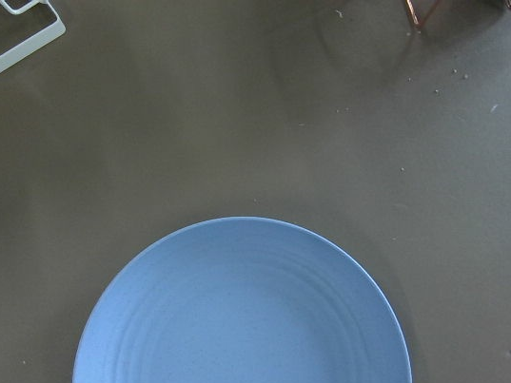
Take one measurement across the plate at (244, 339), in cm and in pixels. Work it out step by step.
Real size ≈ 22.1 cm
Edge pixels: (82, 336), (402, 336)
Size in the image = 402 - 82 = 320 px
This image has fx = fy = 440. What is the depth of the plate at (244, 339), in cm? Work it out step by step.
Distance = focal length * real size / size in the image = 440 * 22.1 / 320 = 30.4 cm
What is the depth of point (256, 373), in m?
0.320
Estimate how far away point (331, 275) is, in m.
0.324
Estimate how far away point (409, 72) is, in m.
0.370
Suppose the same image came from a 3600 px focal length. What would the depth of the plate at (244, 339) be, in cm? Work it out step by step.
Distance = focal length * real size / size in the image = 3600 * 22.1 / 320 = 248.6 cm
